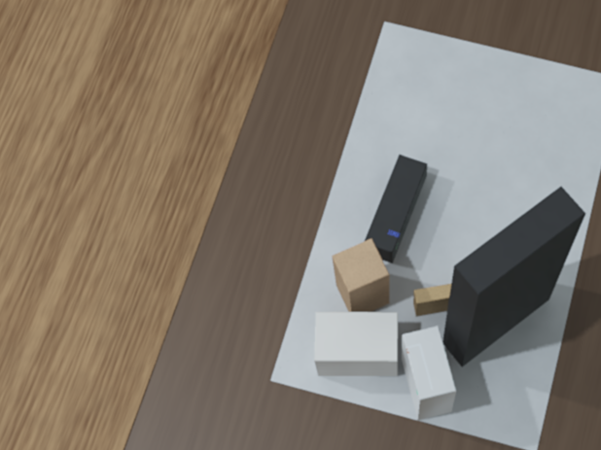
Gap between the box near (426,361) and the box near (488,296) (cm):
1.1 cm
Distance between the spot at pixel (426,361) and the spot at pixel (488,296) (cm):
12.6 cm
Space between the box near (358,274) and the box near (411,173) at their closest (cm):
1.3 cm
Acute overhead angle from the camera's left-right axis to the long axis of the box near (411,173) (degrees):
68°
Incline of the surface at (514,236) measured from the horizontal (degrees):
0°
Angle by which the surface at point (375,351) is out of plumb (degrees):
90°
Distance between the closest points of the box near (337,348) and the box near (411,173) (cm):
7.0 cm
